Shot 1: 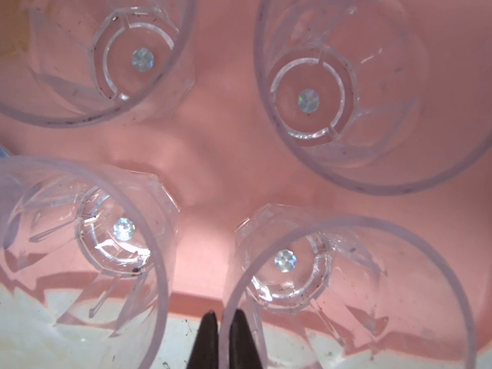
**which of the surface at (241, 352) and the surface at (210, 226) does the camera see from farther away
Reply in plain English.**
My answer is the surface at (210, 226).

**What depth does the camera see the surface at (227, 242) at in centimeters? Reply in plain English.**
Looks like 17.9cm.

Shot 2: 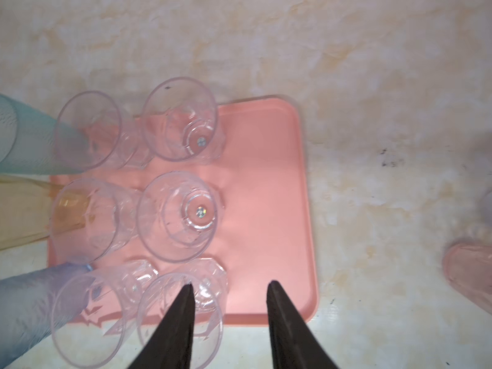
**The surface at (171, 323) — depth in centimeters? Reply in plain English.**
Its depth is about 7.0cm.

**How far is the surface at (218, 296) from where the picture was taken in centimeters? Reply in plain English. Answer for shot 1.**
The camera is 18.3cm from the surface at (218, 296).

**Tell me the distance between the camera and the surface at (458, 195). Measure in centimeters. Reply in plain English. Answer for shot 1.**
18.7cm from the camera.

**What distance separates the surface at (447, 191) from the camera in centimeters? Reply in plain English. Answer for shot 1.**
18.6cm, roughly.

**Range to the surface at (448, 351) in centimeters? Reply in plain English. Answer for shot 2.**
I'd estimate 25.8cm.

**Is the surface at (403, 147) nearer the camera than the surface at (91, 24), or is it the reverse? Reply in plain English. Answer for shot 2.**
It's the surface at (403, 147).

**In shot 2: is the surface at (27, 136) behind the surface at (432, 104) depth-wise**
no

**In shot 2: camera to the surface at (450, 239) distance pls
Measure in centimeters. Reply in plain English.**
About 26.4cm.

